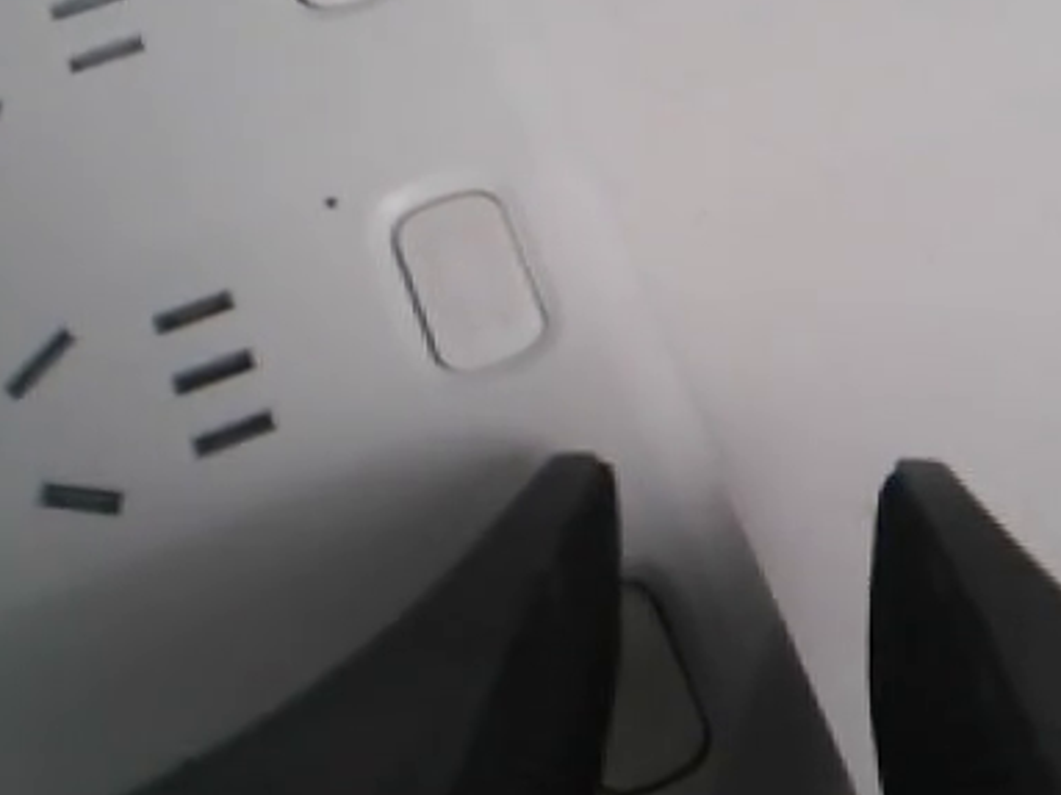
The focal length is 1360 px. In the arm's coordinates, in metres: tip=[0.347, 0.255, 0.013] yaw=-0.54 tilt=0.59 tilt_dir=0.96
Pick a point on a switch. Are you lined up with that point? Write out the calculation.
Switch: at (655, 693)
Where the gripper would land: (739, 635)
Offset right in the picture ~ -0.007 m
Offset up in the picture ~ -0.005 m
Picture right, in the arm's axes = (cos(yaw), sin(yaw)) = (cos(-0.54), sin(-0.54)) = (0.858, -0.514)
Picture up, in the arm's axes = (-sin(yaw), cos(yaw)) = (0.514, 0.858)
Move = offset right * picture right + offset up * picture up = -0.007 * (0.858, -0.514) + (-0.005) * (0.514, 0.858) = (-0.009, -0.001) m
Target = tip + move = (0.347, 0.255) + (-0.009, -0.001) = (0.338, 0.254) m
Length of the move = sqrt((-0.009)**2 + (-0.001)**2) = 0.009 m
Lined up (within 0.02 m)? 0.009 < 0.02, so yes
